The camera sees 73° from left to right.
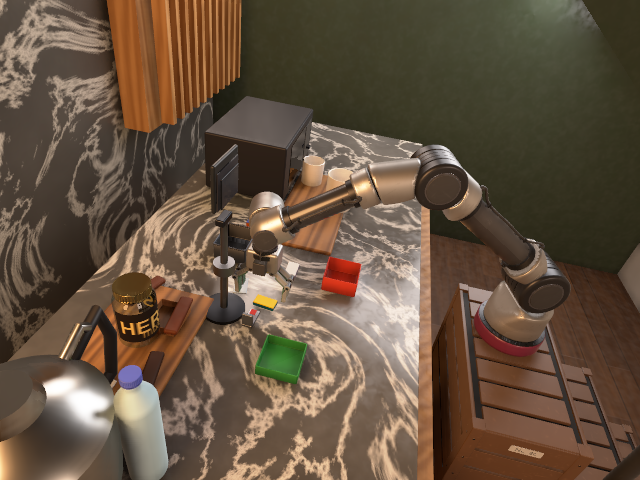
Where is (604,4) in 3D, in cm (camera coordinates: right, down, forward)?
(144.3, -119.5, 219.3)

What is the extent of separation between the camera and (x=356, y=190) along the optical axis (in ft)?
2.838

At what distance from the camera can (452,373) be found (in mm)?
1203

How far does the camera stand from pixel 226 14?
229.0cm

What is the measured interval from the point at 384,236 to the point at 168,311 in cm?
76.6

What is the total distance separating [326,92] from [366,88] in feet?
0.830

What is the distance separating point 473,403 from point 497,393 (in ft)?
0.242

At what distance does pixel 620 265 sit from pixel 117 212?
3196 mm

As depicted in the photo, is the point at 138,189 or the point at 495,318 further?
the point at 138,189

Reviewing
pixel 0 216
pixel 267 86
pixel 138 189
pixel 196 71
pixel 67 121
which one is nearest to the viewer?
pixel 0 216

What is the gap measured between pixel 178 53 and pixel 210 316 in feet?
4.263

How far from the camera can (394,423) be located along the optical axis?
3.079 feet

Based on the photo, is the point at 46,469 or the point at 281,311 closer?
the point at 46,469

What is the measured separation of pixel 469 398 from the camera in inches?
40.03

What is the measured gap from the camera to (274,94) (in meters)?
2.793

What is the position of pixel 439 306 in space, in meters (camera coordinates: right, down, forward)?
(0.698, 0.388, 2.524)

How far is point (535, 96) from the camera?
2495mm

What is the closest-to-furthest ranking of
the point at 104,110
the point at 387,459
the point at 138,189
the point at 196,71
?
the point at 387,459, the point at 104,110, the point at 196,71, the point at 138,189

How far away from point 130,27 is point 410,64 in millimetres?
1537

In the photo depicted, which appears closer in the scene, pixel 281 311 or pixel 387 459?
pixel 387 459

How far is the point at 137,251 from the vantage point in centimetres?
128.3

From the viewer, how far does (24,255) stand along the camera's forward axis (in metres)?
1.554

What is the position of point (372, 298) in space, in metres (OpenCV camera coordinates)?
(0.152, 0.169, 1.251)
